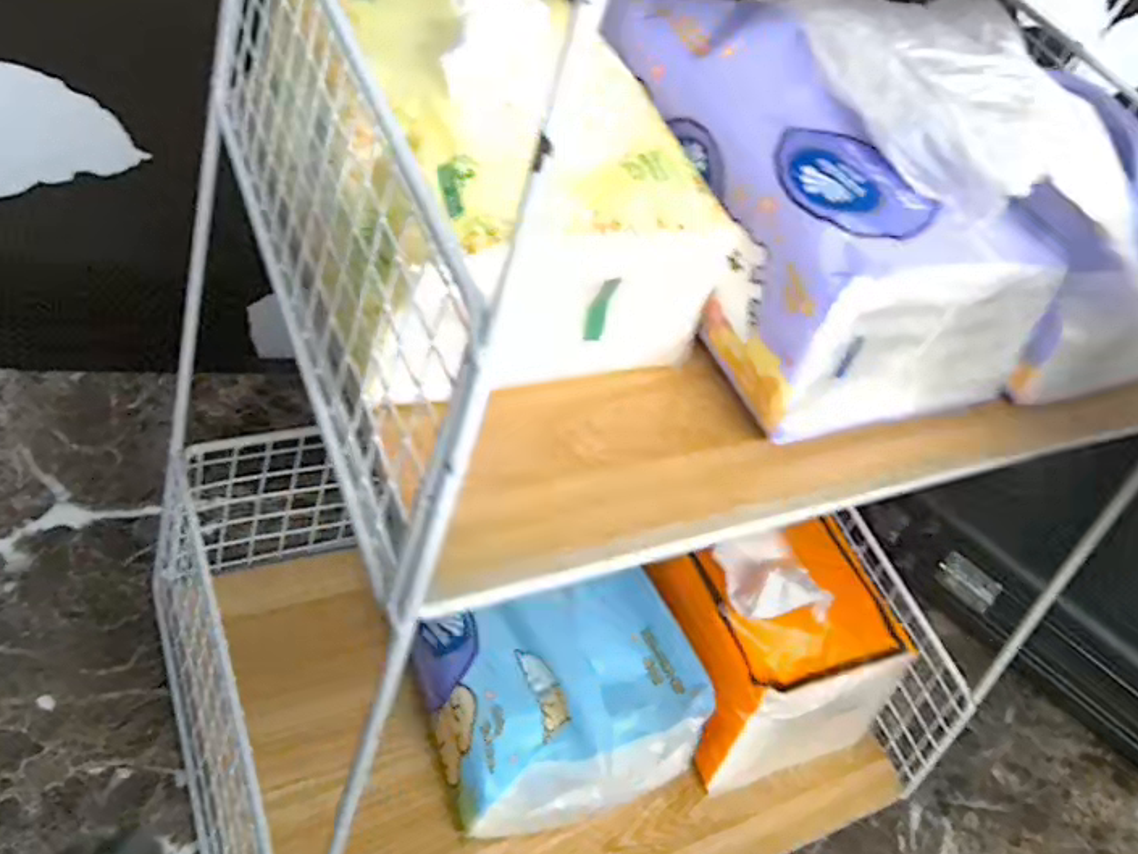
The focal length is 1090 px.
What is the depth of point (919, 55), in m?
0.33
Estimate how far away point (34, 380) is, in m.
0.52
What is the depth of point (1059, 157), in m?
0.28
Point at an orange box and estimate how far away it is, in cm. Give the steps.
Location: (809, 673)
Endpoints: (707, 672), (894, 621)
Apparent size = sqrt((894 - 707)^2 + (672 - 621)^2) = 194 px
True size ≈ 8.9 cm
Distance = focal length * true size / apparent size = 1090 * 8.9 / 194 = 50.0 cm
